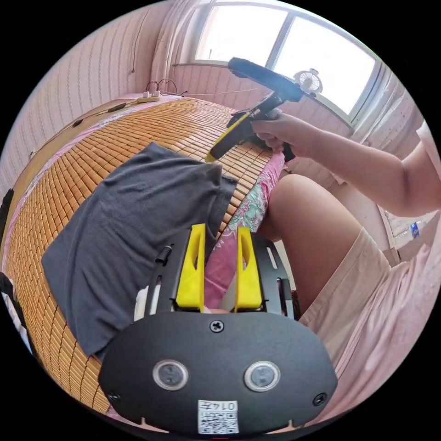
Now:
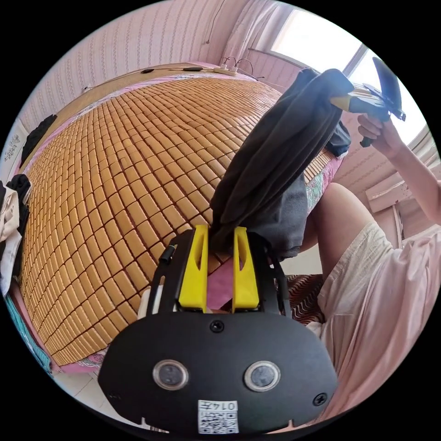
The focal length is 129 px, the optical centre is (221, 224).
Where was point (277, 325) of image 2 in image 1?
on the gripper
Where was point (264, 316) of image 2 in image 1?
on the gripper
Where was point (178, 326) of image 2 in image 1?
on the gripper
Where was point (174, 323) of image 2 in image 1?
on the gripper
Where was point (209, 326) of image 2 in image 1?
on the gripper
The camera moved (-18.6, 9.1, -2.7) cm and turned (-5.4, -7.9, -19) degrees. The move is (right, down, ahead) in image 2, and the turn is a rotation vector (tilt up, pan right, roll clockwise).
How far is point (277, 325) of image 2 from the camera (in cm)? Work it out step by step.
Match in image 1: it moves with the camera, so can't triangulate
Depth ≈ 4.4 cm
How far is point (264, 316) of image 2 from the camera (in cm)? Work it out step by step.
Match in image 1: it moves with the camera, so can't triangulate
Depth ≈ 4.9 cm
